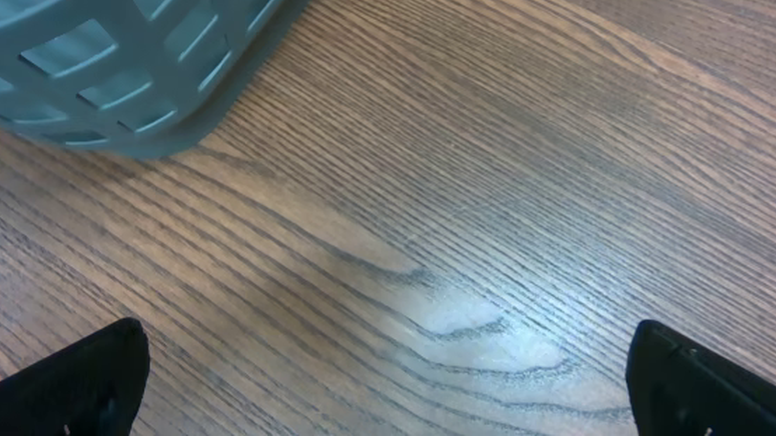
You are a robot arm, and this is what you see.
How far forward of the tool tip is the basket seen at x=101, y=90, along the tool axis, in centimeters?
~6.4 cm.
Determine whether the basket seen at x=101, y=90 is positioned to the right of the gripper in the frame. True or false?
False.
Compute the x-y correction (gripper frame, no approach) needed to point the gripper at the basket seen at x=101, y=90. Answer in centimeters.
8.4 cm left and 3.8 cm up.
